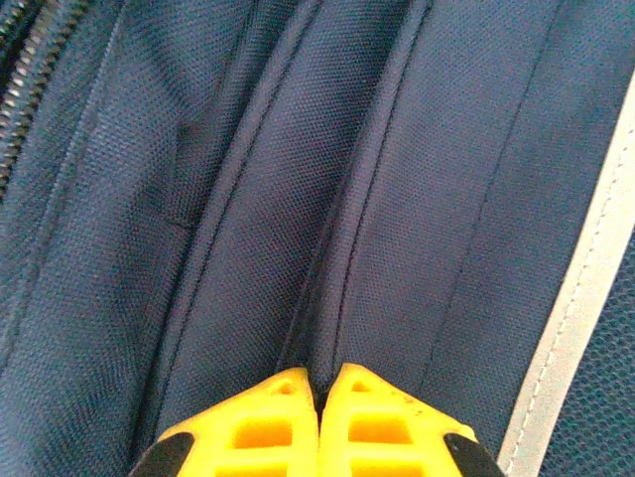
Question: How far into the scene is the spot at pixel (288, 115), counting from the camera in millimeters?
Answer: 97 millimeters

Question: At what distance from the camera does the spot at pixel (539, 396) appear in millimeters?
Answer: 107 millimeters

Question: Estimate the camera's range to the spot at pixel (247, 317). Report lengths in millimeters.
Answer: 98 millimeters

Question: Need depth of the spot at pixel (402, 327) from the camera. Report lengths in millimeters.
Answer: 109 millimeters

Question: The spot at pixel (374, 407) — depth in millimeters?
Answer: 71 millimeters

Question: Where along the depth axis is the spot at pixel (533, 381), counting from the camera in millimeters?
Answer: 109 millimeters

